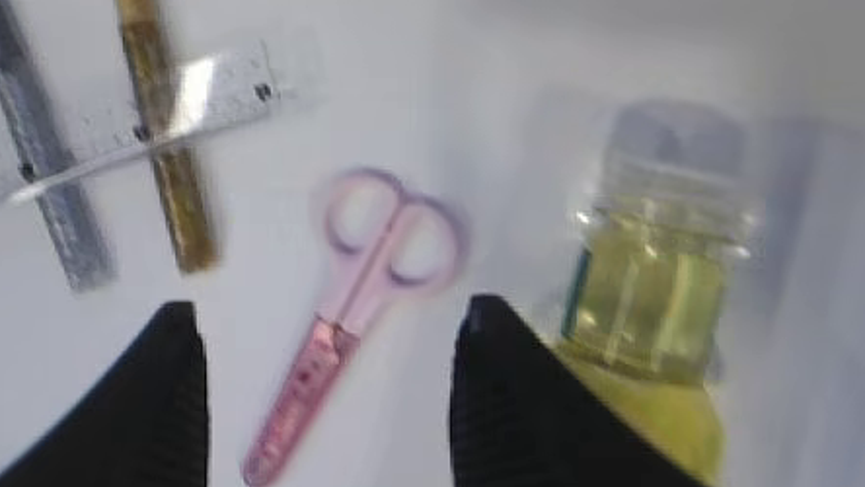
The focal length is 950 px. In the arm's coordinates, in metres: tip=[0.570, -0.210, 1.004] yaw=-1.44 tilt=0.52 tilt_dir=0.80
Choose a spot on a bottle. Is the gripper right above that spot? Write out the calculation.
Bottle: pixel (665, 224)
Where the gripper would land: (520, 184)
Offset right in the image ≈ 0.045 m
Offset up in the image ≈ -0.006 m
Image right, in the arm's axes = (cos(yaw), sin(yaw)) = (cos(-1.44), sin(-1.44)) = (0.130, -0.991)
Image up, in the arm's axes = (-sin(yaw), cos(yaw)) = (0.991, 0.130)
Move = offset right * image right + offset up * image up = 0.045 * (0.130, -0.991) + (-0.006) * (0.991, 0.130) = (0.000, -0.045) m
Goal = tip + move = (0.570, -0.210) + (0.000, -0.045) = (0.570, -0.255) m
Distance to move = sqrt(0.000^2 + (-0.045)^2) = 0.045 m
Lined up (within 0.02 m)? 0.045 >= 0.02, so no
